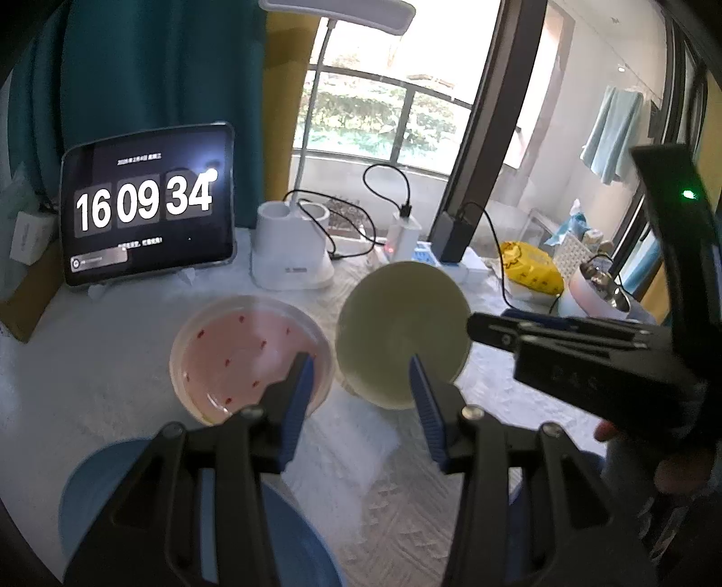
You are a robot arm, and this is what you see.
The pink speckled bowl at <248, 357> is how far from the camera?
Around 229 mm.
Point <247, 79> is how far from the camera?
Around 223 mm.
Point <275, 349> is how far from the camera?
Around 236 mm.
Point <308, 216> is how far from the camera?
Around 328 mm.
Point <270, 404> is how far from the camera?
Around 85 mm.
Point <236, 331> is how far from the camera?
Around 222 mm.
